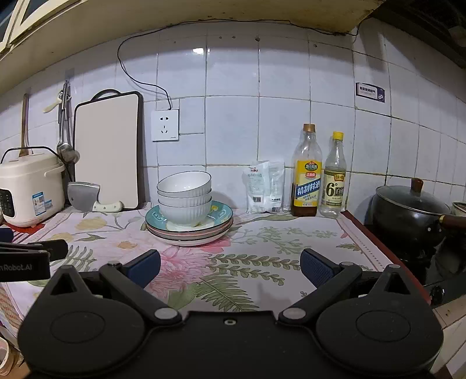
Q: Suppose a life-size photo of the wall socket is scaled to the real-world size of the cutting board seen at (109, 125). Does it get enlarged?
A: Yes
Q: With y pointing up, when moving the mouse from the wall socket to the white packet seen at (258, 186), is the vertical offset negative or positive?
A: Negative
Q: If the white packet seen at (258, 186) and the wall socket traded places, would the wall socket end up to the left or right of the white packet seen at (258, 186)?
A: Right
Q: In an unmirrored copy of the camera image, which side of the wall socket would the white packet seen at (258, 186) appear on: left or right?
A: Right
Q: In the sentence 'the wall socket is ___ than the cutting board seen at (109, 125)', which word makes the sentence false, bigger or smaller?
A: Bigger
